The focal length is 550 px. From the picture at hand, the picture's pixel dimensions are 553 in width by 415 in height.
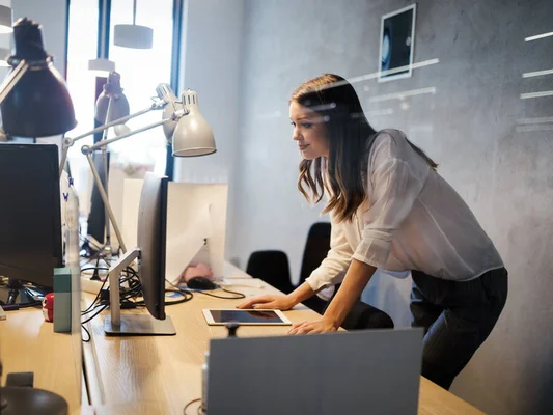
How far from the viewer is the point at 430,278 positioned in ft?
5.61

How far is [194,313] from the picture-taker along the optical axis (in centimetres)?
171

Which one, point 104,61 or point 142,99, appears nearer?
point 142,99

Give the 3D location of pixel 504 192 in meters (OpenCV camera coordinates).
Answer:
(0.88, -0.06, 2.12)

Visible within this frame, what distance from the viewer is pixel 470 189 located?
2.29 metres

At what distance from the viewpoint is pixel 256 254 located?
289 centimetres

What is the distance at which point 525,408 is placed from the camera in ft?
6.60

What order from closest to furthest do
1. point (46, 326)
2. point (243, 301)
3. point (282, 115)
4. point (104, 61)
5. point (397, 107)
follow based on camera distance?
point (46, 326) → point (243, 301) → point (397, 107) → point (104, 61) → point (282, 115)

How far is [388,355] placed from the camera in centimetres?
81

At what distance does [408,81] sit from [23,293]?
6.39ft

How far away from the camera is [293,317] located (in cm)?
171

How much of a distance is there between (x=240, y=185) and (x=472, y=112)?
9.88 feet

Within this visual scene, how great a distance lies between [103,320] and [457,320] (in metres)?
1.04

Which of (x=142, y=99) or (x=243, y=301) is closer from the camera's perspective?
(x=243, y=301)

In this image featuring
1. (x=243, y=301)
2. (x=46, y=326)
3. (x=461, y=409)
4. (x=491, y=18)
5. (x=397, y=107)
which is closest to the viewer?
(x=461, y=409)

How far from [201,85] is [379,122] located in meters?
2.50

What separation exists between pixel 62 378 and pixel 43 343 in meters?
0.26

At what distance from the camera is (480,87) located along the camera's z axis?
2.23m

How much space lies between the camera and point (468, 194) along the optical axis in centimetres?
230

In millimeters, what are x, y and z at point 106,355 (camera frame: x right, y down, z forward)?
(-398, 346, 1280)

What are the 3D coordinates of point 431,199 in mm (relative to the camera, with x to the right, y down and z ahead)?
(454, -23, 1605)

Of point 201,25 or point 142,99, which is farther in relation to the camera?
point 201,25

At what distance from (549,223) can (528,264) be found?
0.18m
